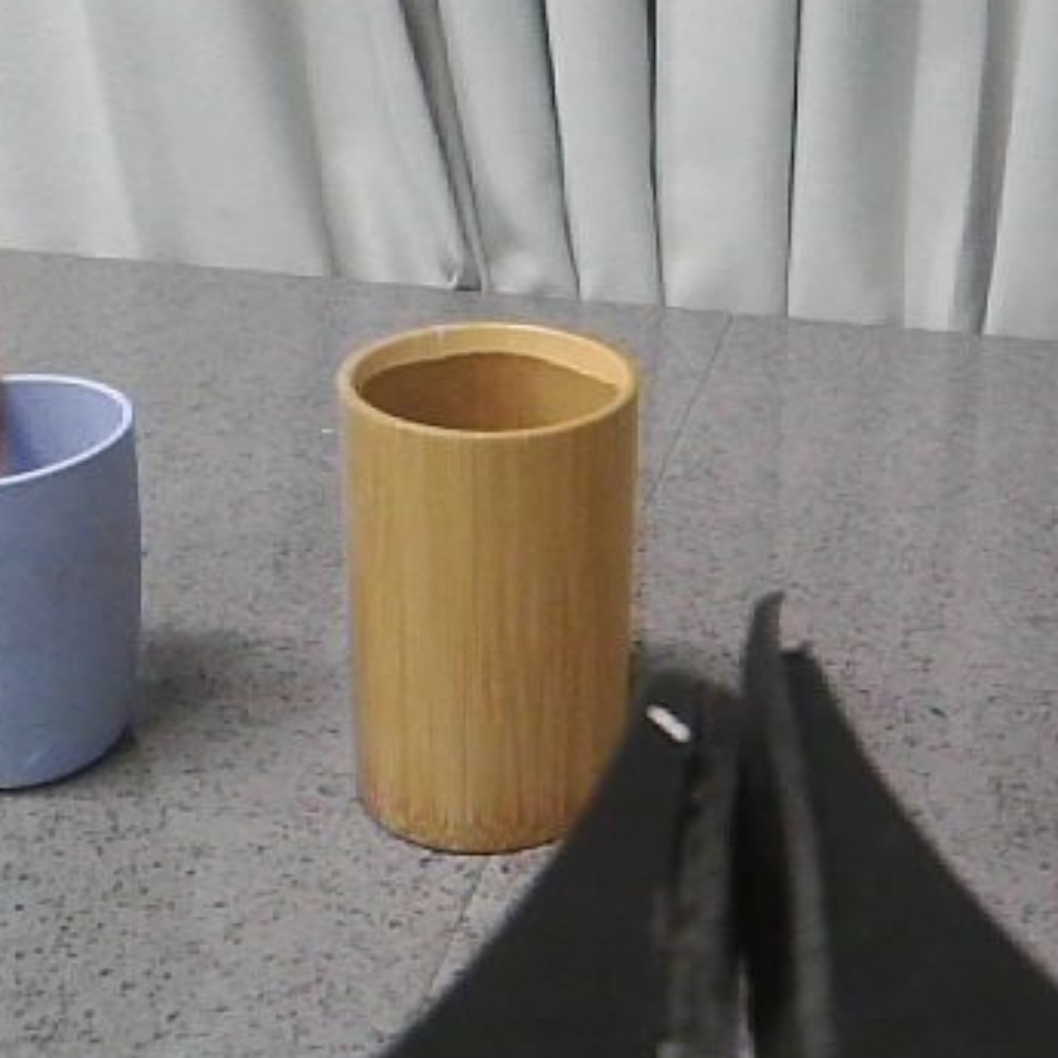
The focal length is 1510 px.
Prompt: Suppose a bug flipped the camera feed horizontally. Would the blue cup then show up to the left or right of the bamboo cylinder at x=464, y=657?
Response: right

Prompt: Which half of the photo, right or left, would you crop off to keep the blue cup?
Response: right

